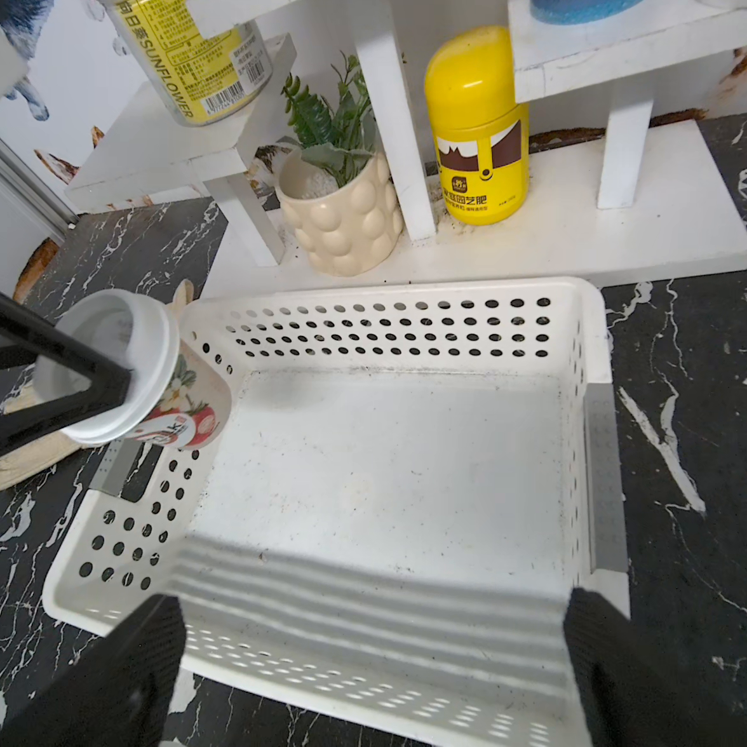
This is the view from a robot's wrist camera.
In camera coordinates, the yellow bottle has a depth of 11.9 inches.
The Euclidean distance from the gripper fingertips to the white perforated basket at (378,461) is 8.4 inches.
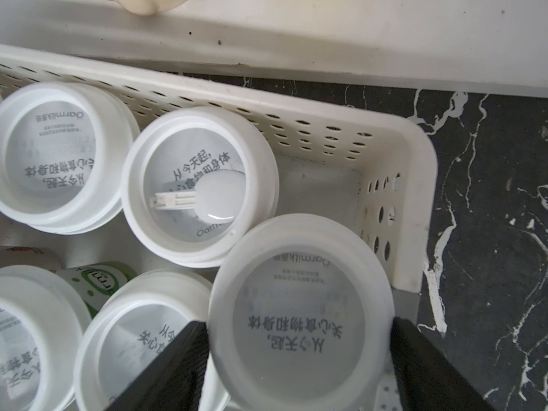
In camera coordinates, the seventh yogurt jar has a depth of 3.2 inches.
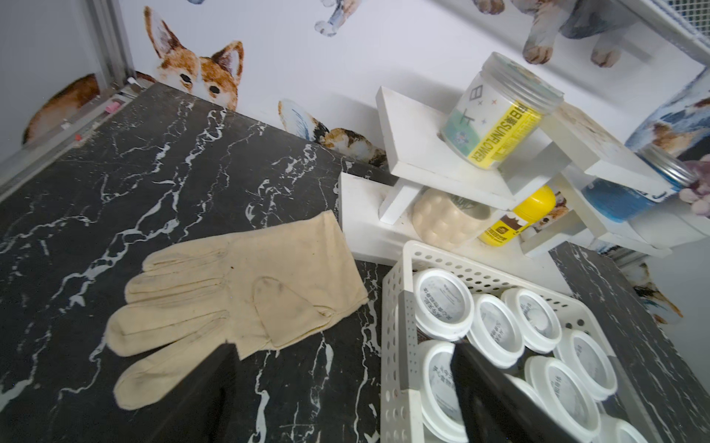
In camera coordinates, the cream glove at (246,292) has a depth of 10.0 inches.
